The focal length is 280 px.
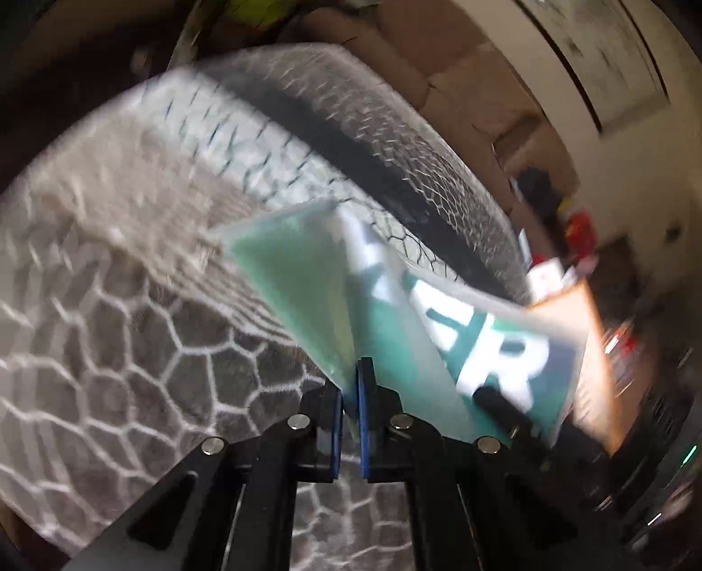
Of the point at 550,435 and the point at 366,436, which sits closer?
the point at 366,436

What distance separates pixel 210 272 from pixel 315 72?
38.1 cm

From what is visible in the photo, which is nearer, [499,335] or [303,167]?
[499,335]

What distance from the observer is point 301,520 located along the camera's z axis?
0.11 metres

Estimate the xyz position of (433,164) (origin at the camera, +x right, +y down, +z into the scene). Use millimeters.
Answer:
(151, -225, 468)

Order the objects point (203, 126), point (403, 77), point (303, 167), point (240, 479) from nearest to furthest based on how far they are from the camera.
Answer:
1. point (240, 479)
2. point (203, 126)
3. point (303, 167)
4. point (403, 77)

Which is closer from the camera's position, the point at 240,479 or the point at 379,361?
the point at 240,479

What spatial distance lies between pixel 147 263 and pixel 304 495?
15.4cm

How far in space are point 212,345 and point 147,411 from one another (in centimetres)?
5.0

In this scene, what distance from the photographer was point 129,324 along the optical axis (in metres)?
0.10

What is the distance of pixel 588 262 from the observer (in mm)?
1839

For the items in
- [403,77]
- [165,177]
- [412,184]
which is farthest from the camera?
[403,77]

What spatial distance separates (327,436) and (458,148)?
1.21 meters

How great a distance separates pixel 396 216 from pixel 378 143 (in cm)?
13.5

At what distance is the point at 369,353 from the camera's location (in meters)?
0.14

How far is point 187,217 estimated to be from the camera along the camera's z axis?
14.5cm

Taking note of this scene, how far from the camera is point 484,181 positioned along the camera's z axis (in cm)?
107.9

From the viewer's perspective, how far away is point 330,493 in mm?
133

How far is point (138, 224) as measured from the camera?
12.2 cm

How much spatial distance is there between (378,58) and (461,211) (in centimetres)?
83.0

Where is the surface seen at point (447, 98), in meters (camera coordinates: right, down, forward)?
(0.497, -0.981, 1.160)

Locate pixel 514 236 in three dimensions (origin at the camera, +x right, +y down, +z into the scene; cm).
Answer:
(48.5, -15.1, 72.3)

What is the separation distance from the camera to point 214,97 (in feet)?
0.63
